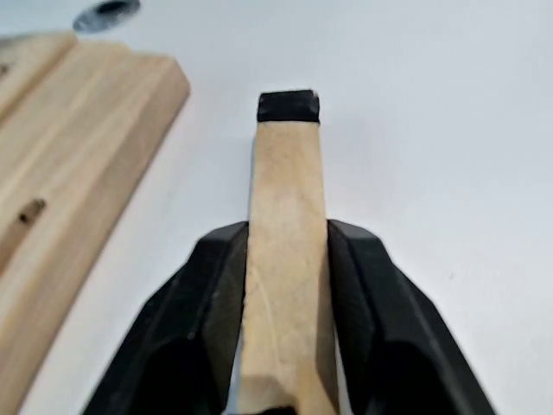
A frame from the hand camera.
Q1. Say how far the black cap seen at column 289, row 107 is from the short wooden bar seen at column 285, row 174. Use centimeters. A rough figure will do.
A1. 4 centimetres

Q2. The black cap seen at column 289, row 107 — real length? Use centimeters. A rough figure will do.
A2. 3 centimetres

